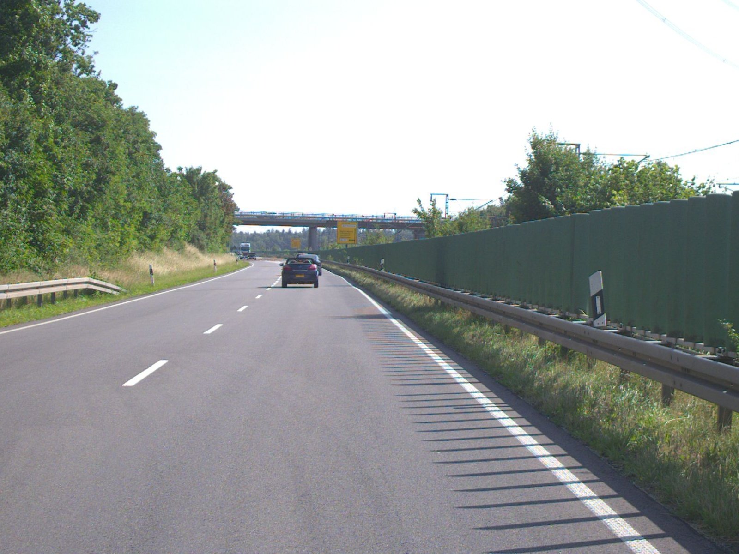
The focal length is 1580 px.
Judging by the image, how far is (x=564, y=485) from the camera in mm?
10381

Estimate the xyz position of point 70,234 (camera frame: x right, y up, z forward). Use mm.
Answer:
(-11653, 1660, 61588)

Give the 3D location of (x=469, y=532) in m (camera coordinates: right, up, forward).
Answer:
(0.54, -1.38, 8.60)

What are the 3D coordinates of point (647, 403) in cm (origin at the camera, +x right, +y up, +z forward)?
(252, -114, 1443)

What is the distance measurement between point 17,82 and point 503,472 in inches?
1719

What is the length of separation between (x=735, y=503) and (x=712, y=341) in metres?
4.18

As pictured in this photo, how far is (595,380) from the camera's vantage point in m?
16.8

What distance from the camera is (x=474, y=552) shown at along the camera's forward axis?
26.0 ft

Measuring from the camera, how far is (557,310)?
21.9 meters

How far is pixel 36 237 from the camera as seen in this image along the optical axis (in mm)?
53365

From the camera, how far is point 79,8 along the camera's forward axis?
5983cm

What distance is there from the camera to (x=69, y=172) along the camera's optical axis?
58.0 m

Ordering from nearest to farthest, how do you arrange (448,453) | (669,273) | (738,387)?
(738,387) < (448,453) < (669,273)

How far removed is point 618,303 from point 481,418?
227cm

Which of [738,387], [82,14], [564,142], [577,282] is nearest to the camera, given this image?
[738,387]

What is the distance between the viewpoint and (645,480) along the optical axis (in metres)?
10.7

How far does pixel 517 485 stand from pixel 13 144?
3871 cm

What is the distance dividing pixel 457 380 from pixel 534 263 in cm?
607

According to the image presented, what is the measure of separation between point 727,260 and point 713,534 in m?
4.10

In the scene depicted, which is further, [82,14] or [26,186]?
[82,14]

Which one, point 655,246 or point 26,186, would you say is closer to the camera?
point 655,246

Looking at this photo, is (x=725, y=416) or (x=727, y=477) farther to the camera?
(x=725, y=416)

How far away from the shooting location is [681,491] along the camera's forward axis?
985 centimetres
